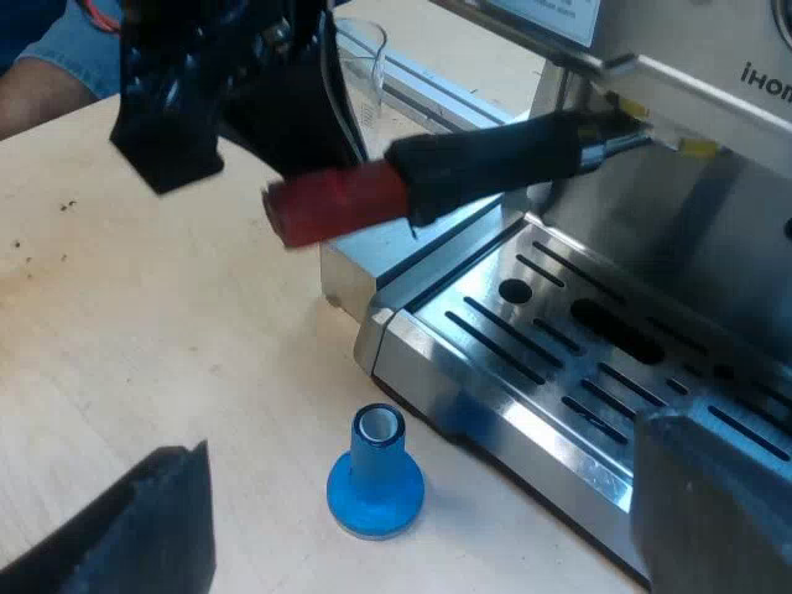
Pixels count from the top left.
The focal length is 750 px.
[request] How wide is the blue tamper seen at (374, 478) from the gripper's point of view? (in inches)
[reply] 1.9
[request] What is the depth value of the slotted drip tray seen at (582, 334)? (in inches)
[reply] 16.1
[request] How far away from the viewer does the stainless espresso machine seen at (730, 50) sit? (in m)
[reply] 0.225
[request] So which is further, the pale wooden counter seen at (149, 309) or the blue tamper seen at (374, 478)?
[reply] pale wooden counter
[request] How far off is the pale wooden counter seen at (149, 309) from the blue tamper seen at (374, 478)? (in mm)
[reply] 207
